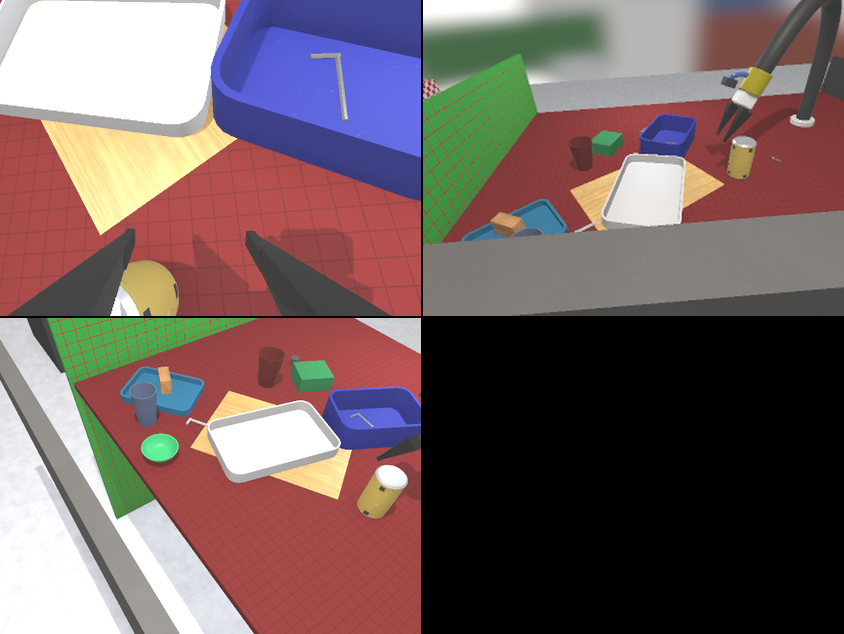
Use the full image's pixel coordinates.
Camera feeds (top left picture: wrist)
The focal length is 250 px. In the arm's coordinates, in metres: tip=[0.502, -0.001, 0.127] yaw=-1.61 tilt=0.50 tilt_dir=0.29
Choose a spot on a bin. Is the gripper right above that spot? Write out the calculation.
Bin: at (387, 71)
Where the gripper would land: (202, 239)
Offset right in the picture: about 0.202 m
Offset up in the picture: about 0.176 m
Picture right, in the arm's axes = (cos(yaw), sin(yaw)) = (cos(-1.61), sin(-1.61)) = (-0.039, -0.999)
Picture up, in the arm's axes = (-sin(yaw), cos(yaw)) = (0.999, -0.039)
Move = offset right * picture right + offset up * picture up = 0.202 * (-0.039, -0.999) + 0.176 * (0.999, -0.039) = (0.168, -0.209) m
Target = tip + move = (0.502, -0.001) + (0.168, -0.209) = (0.670, -0.210) m
Distance to move = sqrt(0.168^2 + (-0.209)^2) = 0.268 m
Lined up (within 0.02 m)? 0.268 >= 0.02, so no
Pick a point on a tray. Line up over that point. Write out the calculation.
Tray: at (101, 53)
Where the gripper would land: (202, 239)
Offset right in the picture: about -0.133 m
Offset up in the picture: about 0.239 m
Picture right, in the arm's axes = (cos(yaw), sin(yaw)) = (cos(-1.61), sin(-1.61)) = (-0.039, -0.999)
Picture up, in the arm's axes = (-sin(yaw), cos(yaw)) = (0.999, -0.039)
Move = offset right * picture right + offset up * picture up = -0.133 * (-0.039, -0.999) + 0.239 * (0.999, -0.039) = (0.244, 0.124) m
Target = tip + move = (0.502, -0.001) + (0.244, 0.124) = (0.746, 0.123) m
Distance to move = sqrt(0.244^2 + 0.124^2) = 0.274 m
Already lined up (within 0.02 m)? 0.274 >= 0.02, so no
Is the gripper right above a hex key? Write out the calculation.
Hex key: at (339, 77)
Where the gripper would land: (202, 239)
Offset right in the picture: about 0.151 m
Offset up in the picture: about 0.170 m
Picture right, in the arm's axes = (cos(yaw), sin(yaw)) = (cos(-1.61), sin(-1.61)) = (-0.039, -0.999)
Picture up, in the arm's axes = (-sin(yaw), cos(yaw)) = (0.999, -0.039)
Move = offset right * picture right + offset up * picture up = 0.151 * (-0.039, -0.999) + 0.170 * (0.999, -0.039) = (0.164, -0.157) m
Target = tip + move = (0.502, -0.001) + (0.164, -0.157) = (0.666, -0.158) m
Distance to move = sqrt(0.164^2 + (-0.157)^2) = 0.227 m
Lined up (within 0.02 m)? 0.227 >= 0.02, so no
